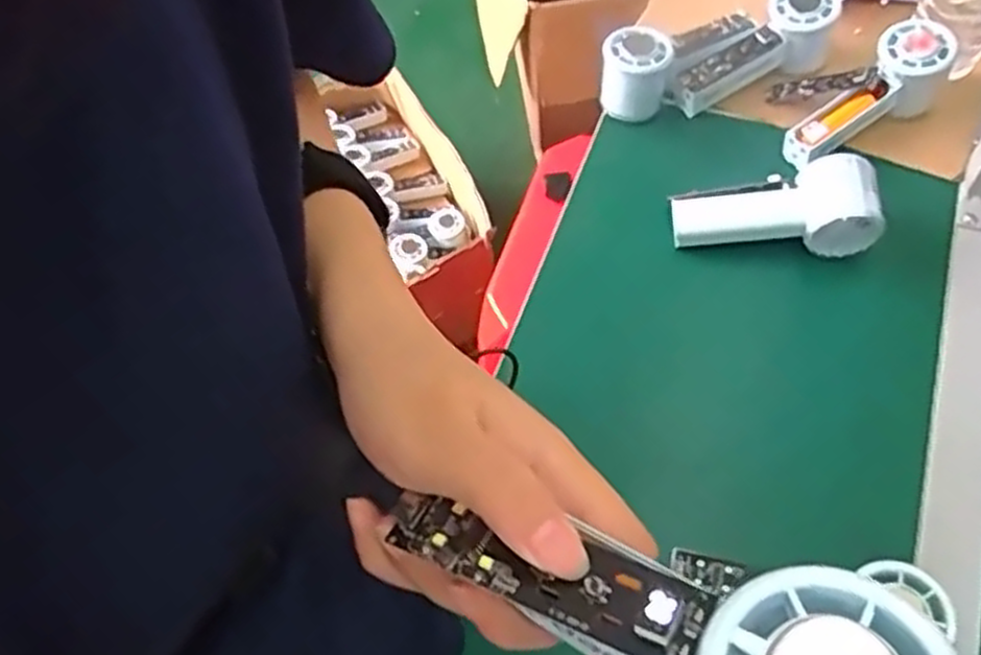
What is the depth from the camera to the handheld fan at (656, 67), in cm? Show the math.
Edge pixels: (611, 117), (736, 12)
Physical span across the view ≈ 14.0 cm
Span in pixels = √((736 − 611)² + (117 − 12)²) = 163 px
Focal length ≈ 790 px
Depth = focal length × physical span ÷ span in pixels = 790 × 14.0 ÷ 163 = 67.9 cm
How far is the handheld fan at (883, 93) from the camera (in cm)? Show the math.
Edge pixels: (941, 24), (797, 170)
Physical span across the view ≈ 17.0 cm
Span in pixels = √((941 − 797)² + (170 − 24)²) = 205 px
Depth = focal length × physical span ÷ span in pixels = 790 × 17.0 ÷ 205 = 65.5 cm
